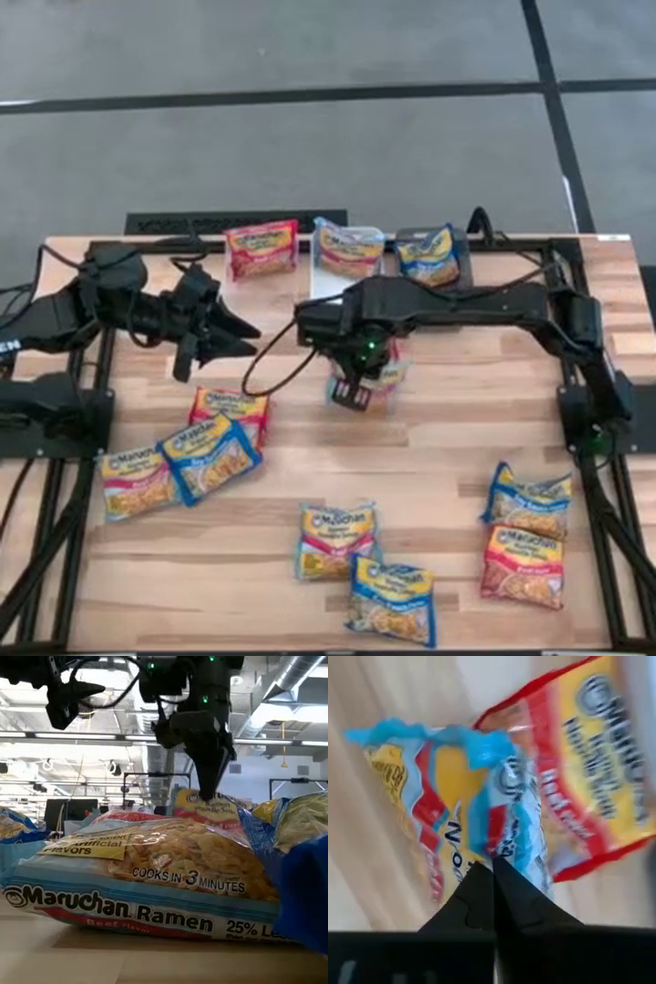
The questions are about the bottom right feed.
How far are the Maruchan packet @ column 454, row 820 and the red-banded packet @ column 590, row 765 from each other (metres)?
Roughly 0.105 metres in a straight line.
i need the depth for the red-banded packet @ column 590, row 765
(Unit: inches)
It's roughly 7.3 inches from the lens.
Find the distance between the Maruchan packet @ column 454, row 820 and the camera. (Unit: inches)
The depth is 4.6 inches.
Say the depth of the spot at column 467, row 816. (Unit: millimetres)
Approximately 114 millimetres.
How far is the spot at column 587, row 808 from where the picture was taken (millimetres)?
About 190 millimetres from the camera.
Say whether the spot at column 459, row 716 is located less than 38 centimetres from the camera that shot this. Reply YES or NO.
YES
